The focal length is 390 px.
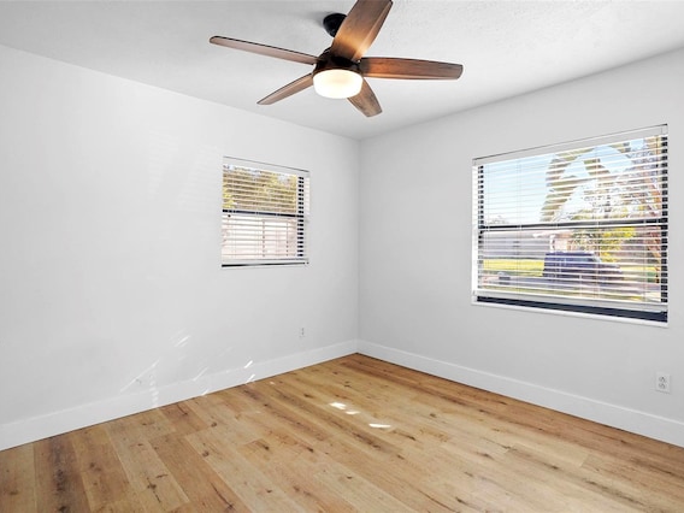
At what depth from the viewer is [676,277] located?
98.4 inches

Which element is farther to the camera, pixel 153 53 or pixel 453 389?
pixel 453 389

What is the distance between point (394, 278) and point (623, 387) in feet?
7.34

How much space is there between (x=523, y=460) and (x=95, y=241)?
10.6ft

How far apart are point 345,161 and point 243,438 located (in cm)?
310

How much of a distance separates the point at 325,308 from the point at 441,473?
242 cm

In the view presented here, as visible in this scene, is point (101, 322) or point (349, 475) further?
point (101, 322)

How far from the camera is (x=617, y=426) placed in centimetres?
272

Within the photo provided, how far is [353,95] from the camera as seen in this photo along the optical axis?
7.58ft

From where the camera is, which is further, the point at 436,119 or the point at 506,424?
the point at 436,119

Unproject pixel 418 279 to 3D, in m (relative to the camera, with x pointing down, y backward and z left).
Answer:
(0.24, -4.08, -0.80)

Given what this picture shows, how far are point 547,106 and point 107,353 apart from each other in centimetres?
389

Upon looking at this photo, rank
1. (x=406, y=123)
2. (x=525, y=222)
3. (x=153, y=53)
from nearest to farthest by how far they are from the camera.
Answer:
(x=153, y=53) → (x=525, y=222) → (x=406, y=123)

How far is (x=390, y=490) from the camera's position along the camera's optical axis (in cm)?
207

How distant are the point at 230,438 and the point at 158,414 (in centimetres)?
78

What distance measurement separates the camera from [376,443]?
101 inches

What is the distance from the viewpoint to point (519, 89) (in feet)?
10.2

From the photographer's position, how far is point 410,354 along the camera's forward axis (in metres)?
4.14

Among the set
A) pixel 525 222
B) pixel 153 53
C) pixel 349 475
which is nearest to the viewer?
pixel 349 475

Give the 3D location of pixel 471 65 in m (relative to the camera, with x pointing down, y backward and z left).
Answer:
(-1.33, -2.71, -0.90)

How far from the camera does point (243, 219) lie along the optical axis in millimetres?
3749

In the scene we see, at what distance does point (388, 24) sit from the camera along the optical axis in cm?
223

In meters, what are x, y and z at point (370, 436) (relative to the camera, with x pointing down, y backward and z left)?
(1.22, -2.66, -0.19)
